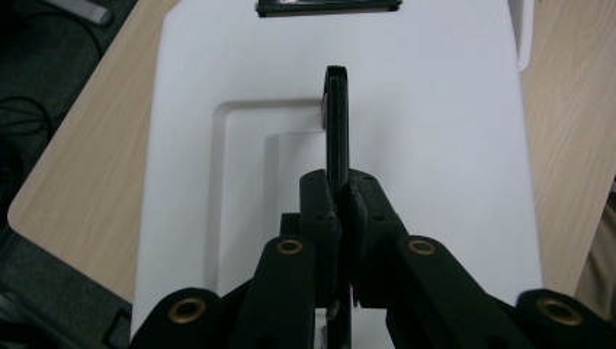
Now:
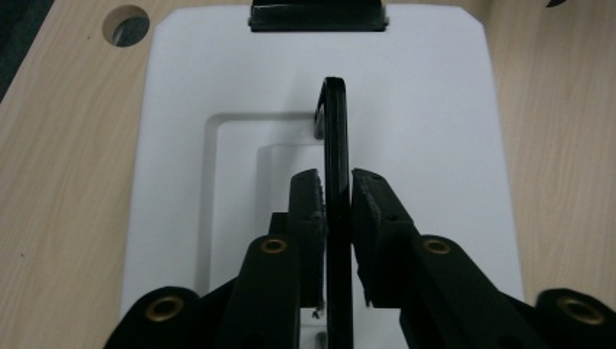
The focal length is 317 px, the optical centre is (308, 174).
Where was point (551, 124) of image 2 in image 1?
out of view
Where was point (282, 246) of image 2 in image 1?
on the gripper
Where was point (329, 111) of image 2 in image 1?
moved
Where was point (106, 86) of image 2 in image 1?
out of view
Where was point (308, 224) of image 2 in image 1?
on the gripper
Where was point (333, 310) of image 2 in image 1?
on the gripper
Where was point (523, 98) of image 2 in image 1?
out of view
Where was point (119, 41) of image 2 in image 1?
out of view
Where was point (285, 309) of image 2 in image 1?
on the gripper
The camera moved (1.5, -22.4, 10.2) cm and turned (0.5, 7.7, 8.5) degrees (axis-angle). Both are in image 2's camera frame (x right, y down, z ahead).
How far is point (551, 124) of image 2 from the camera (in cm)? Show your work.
In image 1: out of view, so can't triangulate
Depth ≈ 30.0 cm
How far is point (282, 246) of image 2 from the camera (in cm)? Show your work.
In image 1: it moves with the camera, so can't triangulate
Depth ≈ 7.2 cm
